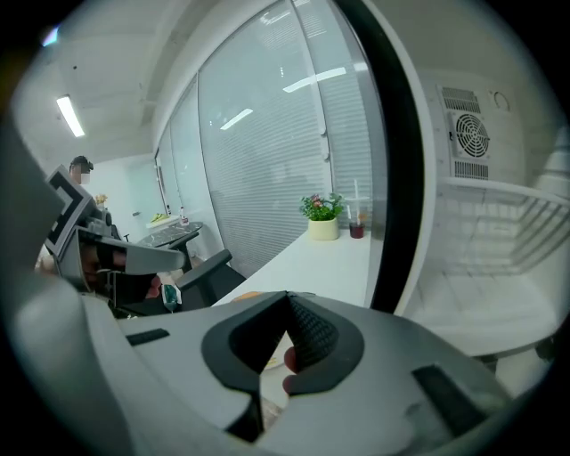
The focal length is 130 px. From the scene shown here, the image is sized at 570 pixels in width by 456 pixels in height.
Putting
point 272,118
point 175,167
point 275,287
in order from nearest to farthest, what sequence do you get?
point 275,287 → point 272,118 → point 175,167

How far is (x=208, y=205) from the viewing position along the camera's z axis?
1241mm

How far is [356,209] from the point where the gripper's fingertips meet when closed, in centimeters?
45.0

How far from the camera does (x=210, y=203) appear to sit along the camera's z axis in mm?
1207

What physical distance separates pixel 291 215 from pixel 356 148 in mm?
455

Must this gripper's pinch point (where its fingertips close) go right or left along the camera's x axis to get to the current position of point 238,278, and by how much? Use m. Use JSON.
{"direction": "left", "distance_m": 0.292}

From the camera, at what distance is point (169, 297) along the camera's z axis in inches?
22.97

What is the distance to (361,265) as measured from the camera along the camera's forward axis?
0.320 m

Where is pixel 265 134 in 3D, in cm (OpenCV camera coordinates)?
(-10.7, -50.6, 65.2)

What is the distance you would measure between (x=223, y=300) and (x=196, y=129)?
1525 mm

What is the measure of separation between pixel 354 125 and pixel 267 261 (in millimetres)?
974

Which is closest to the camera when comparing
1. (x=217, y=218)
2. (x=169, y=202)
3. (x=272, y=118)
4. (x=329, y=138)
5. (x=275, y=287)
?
(x=275, y=287)

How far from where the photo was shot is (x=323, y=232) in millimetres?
492

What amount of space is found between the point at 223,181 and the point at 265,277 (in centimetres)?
93.1

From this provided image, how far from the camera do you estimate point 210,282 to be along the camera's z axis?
0.469 meters

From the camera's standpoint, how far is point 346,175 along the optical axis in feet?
1.702

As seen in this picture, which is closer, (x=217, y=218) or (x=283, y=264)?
(x=283, y=264)

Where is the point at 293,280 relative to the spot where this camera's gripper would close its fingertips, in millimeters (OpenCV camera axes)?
(27, 82, 211)

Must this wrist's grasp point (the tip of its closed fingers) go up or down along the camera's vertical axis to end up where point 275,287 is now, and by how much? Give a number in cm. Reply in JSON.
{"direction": "down", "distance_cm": 9.2}

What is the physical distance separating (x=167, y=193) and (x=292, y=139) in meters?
2.920

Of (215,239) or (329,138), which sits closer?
(329,138)

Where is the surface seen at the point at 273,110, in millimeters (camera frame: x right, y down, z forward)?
(-60, -602, 575)

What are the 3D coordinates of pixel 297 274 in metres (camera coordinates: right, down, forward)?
(0.033, 0.127, 0.334)

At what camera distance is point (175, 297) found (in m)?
0.611

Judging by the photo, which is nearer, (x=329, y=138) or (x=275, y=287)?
(x=275, y=287)

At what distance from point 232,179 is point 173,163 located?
164.3 cm

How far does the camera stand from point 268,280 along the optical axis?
0.326 metres
